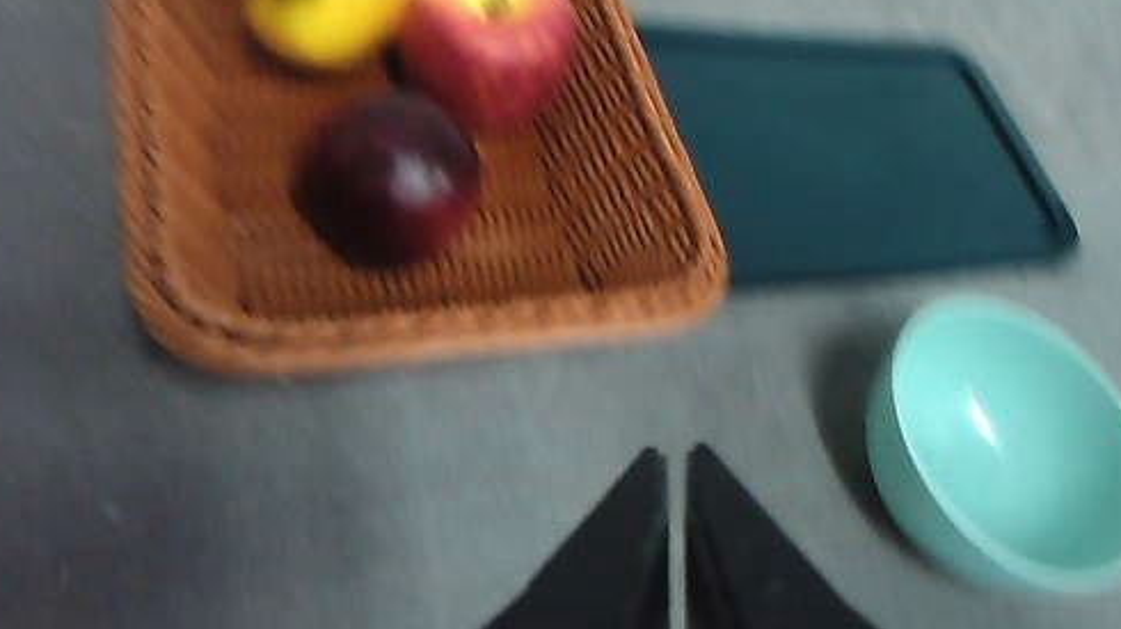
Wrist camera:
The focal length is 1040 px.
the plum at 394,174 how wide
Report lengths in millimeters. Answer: 62
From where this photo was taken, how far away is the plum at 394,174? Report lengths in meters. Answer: 0.346
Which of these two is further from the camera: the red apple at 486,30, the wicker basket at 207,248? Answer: red apple
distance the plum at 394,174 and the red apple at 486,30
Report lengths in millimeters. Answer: 75
